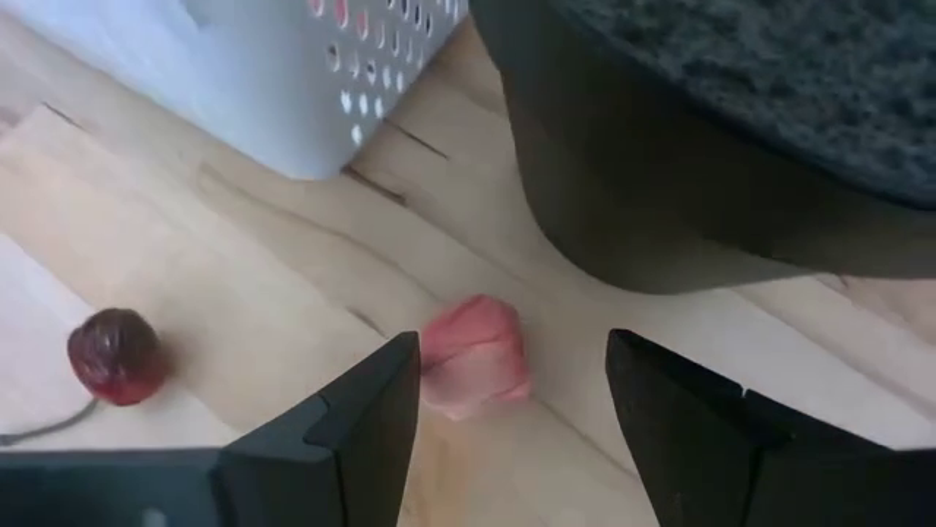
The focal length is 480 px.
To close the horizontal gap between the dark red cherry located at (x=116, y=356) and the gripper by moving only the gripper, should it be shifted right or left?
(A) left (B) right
A

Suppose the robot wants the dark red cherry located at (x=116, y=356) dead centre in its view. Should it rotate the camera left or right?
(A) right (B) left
B

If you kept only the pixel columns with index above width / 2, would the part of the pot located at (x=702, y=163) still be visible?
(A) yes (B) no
A

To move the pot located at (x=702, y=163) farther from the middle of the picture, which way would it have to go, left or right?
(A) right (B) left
A

